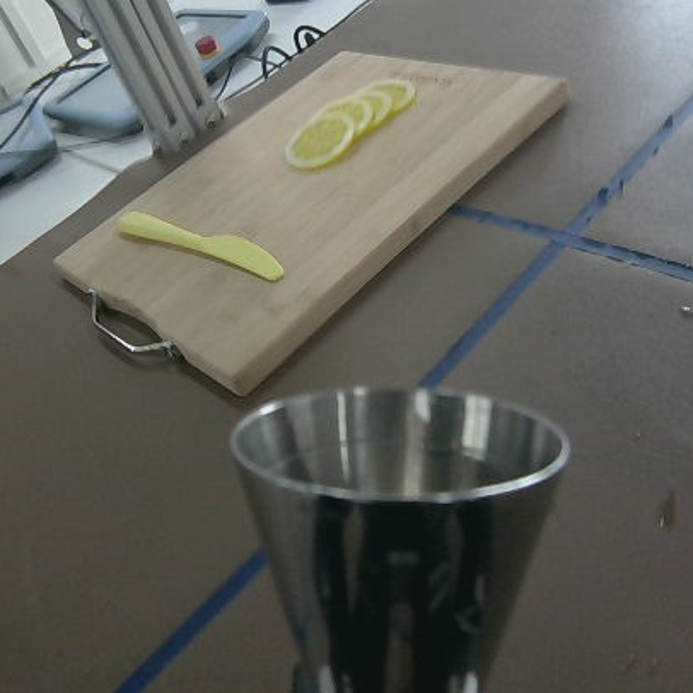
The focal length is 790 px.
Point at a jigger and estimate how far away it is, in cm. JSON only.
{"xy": [400, 504], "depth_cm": 15.1}
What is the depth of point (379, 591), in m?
0.16
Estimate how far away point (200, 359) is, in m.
0.46
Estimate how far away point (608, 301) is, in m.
0.42
